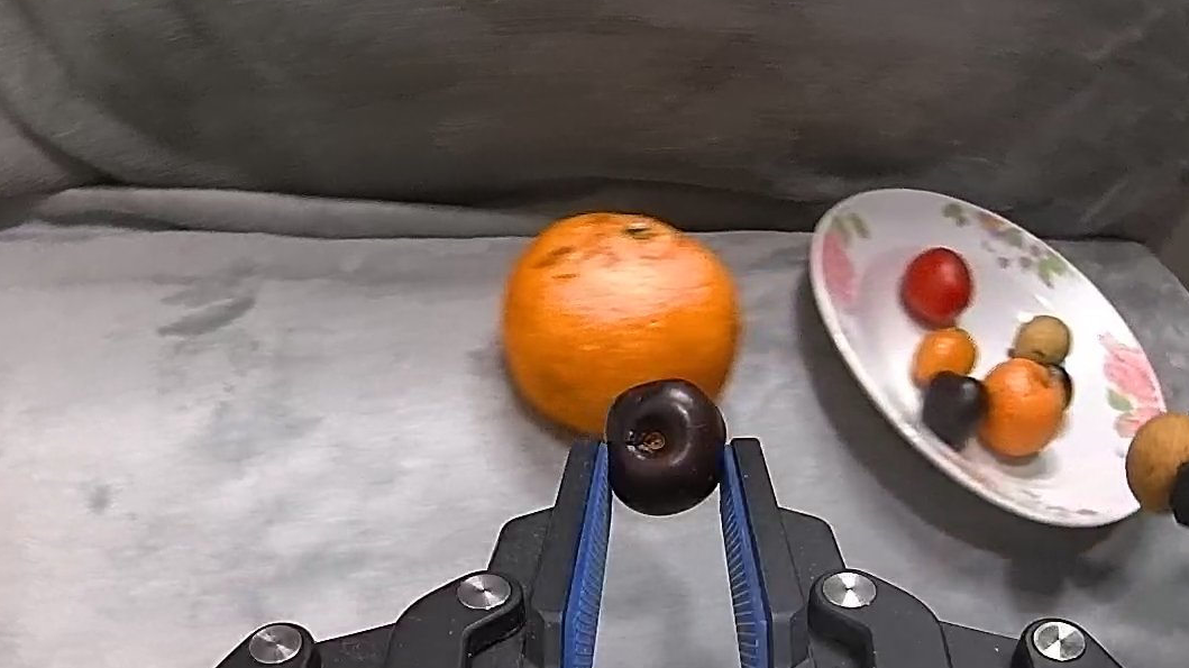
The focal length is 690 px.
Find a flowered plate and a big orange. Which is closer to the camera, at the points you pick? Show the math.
Flowered plate: at (1075, 485), depth ~ 22.3 cm
Big orange: at (613, 302), depth ~ 18.3 cm
Compare the depths: 18.3 < 22.3
Closer to the camera: big orange
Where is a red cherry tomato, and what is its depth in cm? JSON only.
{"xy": [938, 282], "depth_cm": 27.5}
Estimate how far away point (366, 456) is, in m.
0.180
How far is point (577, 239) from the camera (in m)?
0.197
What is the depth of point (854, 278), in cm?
27.1
